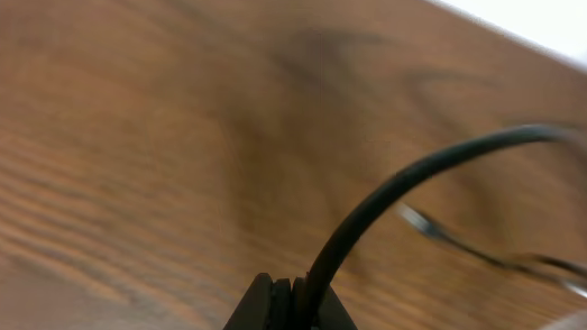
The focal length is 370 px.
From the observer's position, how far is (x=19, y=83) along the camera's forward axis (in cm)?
26.3

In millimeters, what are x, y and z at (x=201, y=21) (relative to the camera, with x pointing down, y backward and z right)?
(-121, -306, -78)

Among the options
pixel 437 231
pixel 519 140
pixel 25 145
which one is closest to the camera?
pixel 25 145

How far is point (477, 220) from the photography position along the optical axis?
314mm

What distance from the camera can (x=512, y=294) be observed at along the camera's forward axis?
0.995ft

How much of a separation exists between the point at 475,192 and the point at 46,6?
0.385m

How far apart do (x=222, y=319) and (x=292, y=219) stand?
0.282 feet

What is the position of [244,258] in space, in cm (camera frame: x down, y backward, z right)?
(6.8, -26.5, -3.6)

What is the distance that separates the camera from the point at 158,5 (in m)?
0.302

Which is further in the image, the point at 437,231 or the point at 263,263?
the point at 437,231

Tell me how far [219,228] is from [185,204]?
0.098ft

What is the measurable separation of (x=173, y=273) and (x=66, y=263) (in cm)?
6.9

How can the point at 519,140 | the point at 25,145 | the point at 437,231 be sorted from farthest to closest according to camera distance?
the point at 519,140 → the point at 437,231 → the point at 25,145

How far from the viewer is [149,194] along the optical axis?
26.2cm

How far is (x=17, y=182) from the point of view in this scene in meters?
0.246

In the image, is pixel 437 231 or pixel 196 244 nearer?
pixel 196 244

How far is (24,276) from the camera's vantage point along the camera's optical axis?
233 mm

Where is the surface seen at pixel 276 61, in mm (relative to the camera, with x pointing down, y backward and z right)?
(-89, -312, -14)

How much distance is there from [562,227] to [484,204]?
0.082 metres

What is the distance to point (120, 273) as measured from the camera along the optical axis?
0.245 metres

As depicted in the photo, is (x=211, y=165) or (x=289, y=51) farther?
(x=289, y=51)

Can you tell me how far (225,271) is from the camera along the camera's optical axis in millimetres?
260

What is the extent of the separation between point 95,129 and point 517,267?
1.178 feet
